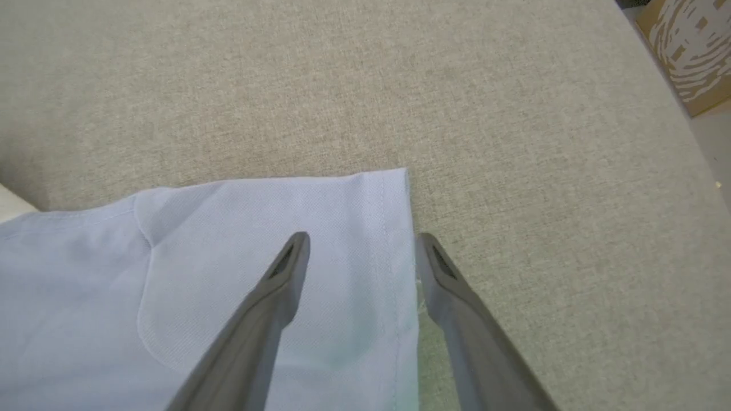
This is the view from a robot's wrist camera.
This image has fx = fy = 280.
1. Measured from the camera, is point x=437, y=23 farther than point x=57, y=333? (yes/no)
Yes.
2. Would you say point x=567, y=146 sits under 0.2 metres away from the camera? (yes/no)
Yes.
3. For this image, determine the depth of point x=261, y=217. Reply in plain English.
Maybe 0.133 metres.
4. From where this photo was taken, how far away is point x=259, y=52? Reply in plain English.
Point x=259, y=52 sits about 0.162 metres away.
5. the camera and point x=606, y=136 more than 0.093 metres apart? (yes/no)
Yes.
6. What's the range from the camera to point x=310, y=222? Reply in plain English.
It's roughly 0.132 metres from the lens.
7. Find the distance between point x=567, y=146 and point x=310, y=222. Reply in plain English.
I get 0.135 metres.
